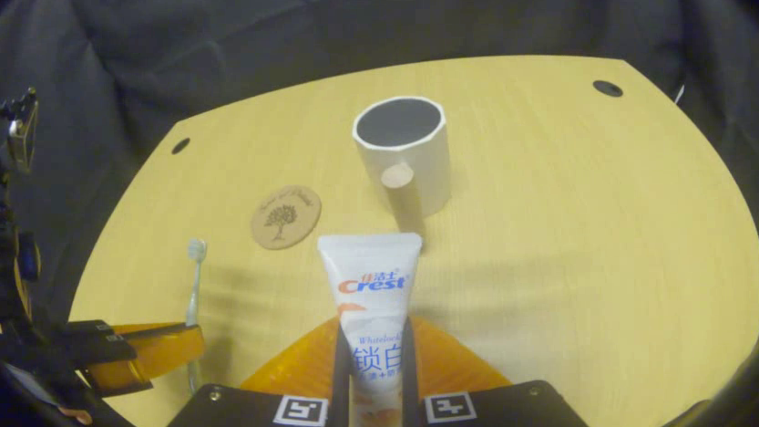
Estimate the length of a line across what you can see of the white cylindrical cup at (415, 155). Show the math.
Actual span ≈ 6.8 cm
Endpoints: (363, 160), (448, 153)
Span in pixels = √((448 - 363)² + (160 - 153)²) = 85 px
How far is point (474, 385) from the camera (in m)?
0.077
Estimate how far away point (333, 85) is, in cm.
55.2
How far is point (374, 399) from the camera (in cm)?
11.3
